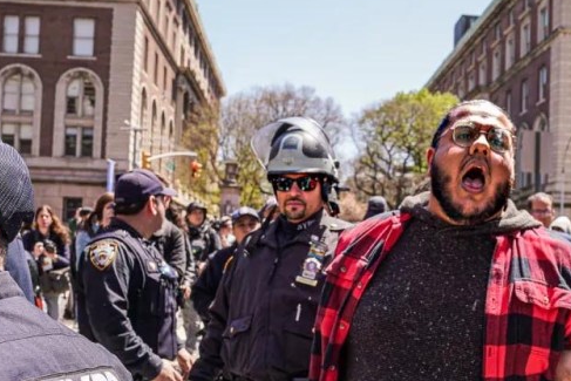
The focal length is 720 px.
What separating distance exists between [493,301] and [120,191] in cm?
306

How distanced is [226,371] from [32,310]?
7.22ft

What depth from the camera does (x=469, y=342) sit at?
2.11 meters

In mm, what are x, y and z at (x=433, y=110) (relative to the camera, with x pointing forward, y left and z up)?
(47075, -9737, 5148)

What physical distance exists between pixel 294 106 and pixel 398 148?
30.1 feet

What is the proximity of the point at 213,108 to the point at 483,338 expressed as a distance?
59.1 meters

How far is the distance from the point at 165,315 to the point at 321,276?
1.67 meters

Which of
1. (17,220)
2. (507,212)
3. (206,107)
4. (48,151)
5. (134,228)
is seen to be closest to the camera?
(17,220)

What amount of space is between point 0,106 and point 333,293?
4214 cm

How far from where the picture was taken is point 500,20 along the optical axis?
56.1 m

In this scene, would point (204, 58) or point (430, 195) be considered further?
point (204, 58)

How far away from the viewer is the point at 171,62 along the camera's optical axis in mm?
52850

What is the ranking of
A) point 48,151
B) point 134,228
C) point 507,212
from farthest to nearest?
1. point 48,151
2. point 134,228
3. point 507,212

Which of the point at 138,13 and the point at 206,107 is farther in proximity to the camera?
the point at 206,107

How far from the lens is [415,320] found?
7.20 ft

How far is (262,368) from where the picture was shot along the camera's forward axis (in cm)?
321

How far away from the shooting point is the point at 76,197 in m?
40.2

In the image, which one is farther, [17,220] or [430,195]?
[430,195]

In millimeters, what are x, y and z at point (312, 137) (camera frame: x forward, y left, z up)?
(3882, -153, 274)

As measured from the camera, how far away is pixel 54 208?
1560 inches

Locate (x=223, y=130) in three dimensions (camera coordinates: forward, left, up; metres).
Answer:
(44.62, 3.63, 3.51)

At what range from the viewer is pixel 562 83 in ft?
139

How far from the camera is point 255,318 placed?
3.38 m
